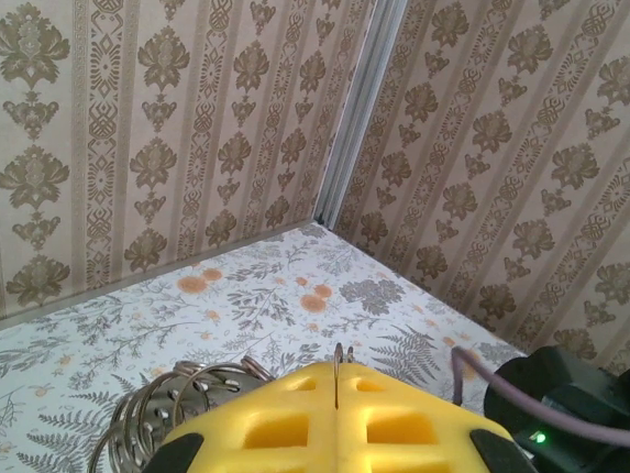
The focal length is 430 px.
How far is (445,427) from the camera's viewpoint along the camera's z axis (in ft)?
0.213

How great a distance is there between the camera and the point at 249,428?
0.234ft

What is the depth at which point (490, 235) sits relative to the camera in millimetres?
757

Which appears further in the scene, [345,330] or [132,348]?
[345,330]

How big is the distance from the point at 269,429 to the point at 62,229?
20.97 inches

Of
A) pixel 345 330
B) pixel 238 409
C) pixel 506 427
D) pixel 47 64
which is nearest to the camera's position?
pixel 238 409

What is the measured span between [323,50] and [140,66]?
0.331 m

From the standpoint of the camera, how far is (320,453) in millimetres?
60

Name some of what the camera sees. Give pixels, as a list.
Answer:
- keyring (338, 361)

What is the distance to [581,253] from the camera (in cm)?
67.4

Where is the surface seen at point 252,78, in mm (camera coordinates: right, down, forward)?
(-91, -231, 624)

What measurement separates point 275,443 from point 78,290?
1.939 ft

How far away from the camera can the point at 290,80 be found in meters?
0.688

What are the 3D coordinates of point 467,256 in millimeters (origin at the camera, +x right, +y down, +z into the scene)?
(286, 38, 793)

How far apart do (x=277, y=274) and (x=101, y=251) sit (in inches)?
10.29

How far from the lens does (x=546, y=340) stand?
739 millimetres

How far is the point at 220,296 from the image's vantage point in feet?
2.046
